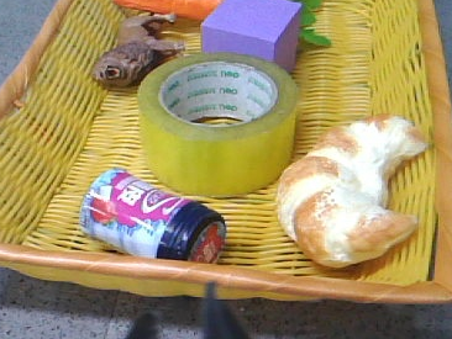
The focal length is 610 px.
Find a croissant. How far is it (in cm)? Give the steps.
Pixel: (345, 195)
Edge pixels: (298, 243), (424, 137)
Size in pixels = √((424 - 298)² + (243 - 137)²) = 165 px
Real size ≈ 9.5 cm
Depth = focal length · real size / size in pixels = 610 · 9.5 / 165 = 35.1 cm
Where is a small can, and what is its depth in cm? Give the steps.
Pixel: (151, 218)
Edge pixels: (85, 194), (220, 253)
Size in pixels = √((220 - 85)² + (253 - 194)²) = 147 px
Real size ≈ 8.7 cm
Depth = focal length · real size / size in pixels = 610 · 8.7 / 147 = 36.1 cm
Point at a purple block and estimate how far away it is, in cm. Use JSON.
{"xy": [251, 26], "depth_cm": 45.4}
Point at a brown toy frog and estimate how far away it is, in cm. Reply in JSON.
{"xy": [129, 54], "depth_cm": 49.8}
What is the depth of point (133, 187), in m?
0.362
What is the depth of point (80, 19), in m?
0.517
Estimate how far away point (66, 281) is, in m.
0.383
